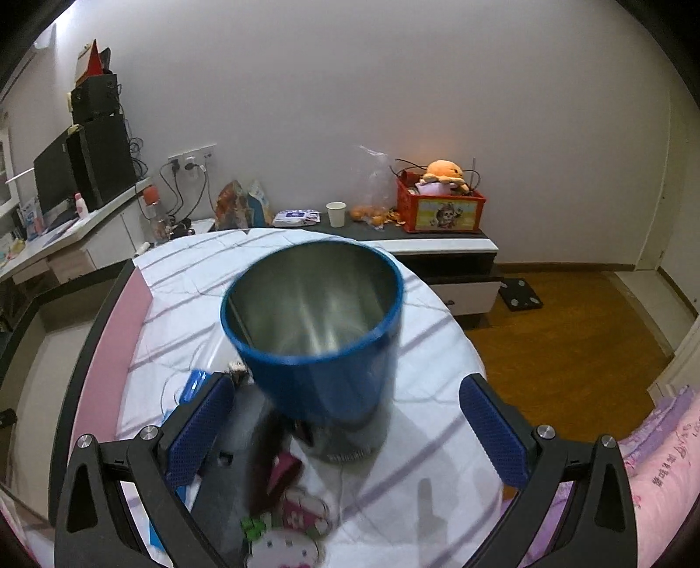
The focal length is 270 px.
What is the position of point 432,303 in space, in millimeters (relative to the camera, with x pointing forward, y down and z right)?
(239, 3, 80)

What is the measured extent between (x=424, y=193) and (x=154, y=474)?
3.375 feet

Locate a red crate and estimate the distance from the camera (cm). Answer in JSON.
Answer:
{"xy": [438, 210], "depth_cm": 93.1}

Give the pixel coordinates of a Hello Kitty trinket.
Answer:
(289,533)

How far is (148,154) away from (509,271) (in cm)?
202.9

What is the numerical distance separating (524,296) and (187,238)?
1522 millimetres

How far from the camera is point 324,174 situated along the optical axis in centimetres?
102.2

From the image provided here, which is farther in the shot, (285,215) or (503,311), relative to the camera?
(503,311)

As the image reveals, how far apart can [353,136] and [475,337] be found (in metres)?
0.986

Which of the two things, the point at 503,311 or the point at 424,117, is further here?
the point at 503,311

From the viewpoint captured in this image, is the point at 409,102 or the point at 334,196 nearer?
the point at 409,102

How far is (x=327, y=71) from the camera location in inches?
28.93

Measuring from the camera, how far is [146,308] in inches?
9.60

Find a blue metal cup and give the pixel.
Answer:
(315, 332)

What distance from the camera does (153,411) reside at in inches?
6.25

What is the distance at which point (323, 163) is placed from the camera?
989mm

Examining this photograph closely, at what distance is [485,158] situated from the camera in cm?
97.6

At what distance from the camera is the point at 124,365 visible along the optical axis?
0.588ft

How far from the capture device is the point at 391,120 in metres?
0.879

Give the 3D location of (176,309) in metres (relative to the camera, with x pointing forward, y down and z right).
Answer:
(0.247, 0.010, -0.180)
